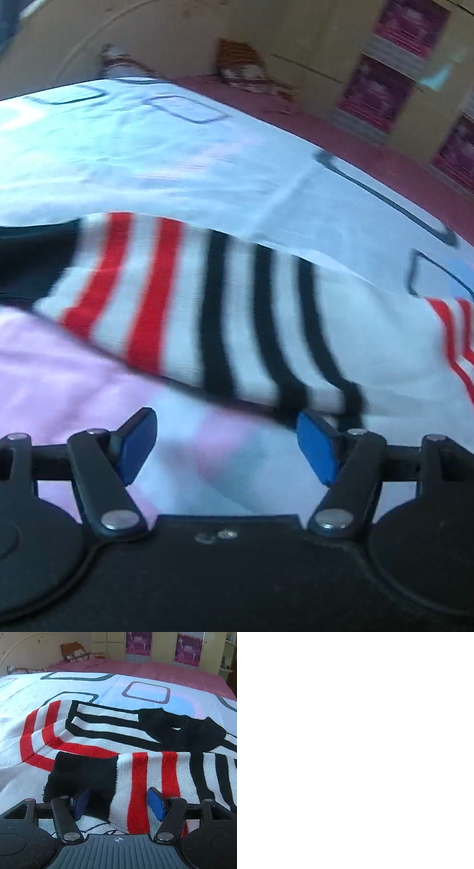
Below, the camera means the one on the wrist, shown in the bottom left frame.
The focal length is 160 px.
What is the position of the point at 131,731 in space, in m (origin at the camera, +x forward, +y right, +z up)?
(0.231, 0.018, 0.027)

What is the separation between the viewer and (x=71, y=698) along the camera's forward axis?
0.32 m

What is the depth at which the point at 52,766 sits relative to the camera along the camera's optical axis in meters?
0.18

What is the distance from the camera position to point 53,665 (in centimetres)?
140.2

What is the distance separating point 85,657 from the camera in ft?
5.33

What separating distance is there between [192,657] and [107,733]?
2373 millimetres

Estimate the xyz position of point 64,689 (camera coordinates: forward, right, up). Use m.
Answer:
(0.363, -0.136, 0.153)

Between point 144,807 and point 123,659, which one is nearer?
point 144,807

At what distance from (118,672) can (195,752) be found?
1.37 meters

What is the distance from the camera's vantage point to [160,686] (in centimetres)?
39.2

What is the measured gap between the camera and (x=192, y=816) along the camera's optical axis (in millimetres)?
82

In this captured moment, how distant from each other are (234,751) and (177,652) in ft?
7.56

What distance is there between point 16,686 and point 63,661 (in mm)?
1427

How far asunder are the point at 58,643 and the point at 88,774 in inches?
73.42

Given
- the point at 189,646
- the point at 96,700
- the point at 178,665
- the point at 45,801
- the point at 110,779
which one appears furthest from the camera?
the point at 178,665

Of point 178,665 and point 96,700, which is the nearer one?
point 96,700

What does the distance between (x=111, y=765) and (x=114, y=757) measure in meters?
0.01

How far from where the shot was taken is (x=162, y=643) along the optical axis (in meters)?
1.85

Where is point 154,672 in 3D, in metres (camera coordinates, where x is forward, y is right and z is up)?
(1.260, 0.311, 0.687)

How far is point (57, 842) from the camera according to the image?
0.05 meters

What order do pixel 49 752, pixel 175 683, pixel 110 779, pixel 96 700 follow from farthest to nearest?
pixel 175 683 > pixel 96 700 > pixel 49 752 > pixel 110 779

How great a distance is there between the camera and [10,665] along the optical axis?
0.94m

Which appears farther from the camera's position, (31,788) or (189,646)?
(189,646)
